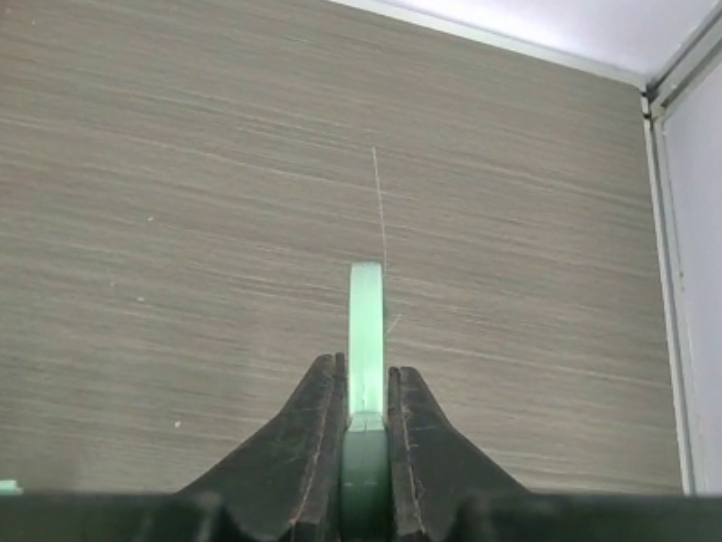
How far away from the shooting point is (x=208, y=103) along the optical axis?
1.877ft

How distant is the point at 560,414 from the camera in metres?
0.520

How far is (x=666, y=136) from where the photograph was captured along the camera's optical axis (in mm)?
701

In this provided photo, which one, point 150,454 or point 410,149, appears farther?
point 410,149

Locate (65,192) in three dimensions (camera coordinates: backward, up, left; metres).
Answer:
(-0.507, 0.056, 0.209)

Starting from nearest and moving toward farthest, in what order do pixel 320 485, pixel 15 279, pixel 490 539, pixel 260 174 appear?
pixel 490 539 < pixel 320 485 < pixel 15 279 < pixel 260 174

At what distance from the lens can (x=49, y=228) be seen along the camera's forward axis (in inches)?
19.38

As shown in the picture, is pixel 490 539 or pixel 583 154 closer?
pixel 490 539

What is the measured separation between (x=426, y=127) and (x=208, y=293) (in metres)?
0.246

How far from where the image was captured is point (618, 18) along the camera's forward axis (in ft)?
2.250

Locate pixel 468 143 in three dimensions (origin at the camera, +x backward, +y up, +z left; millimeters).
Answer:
(-619, 111, -94)

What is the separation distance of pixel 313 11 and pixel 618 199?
32.4 centimetres

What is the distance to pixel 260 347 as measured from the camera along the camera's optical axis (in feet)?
1.604

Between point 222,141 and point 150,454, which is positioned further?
point 222,141

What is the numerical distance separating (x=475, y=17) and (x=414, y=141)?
179mm

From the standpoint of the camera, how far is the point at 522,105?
657 millimetres

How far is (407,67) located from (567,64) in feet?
0.575

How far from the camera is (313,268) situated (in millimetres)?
527

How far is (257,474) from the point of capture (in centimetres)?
8.5

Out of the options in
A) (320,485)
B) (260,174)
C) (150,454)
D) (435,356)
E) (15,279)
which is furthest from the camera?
(260,174)

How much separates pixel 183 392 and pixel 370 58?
0.344 metres

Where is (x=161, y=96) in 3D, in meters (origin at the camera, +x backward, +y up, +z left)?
(-0.564, 0.137, 0.157)

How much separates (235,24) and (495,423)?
0.398 meters
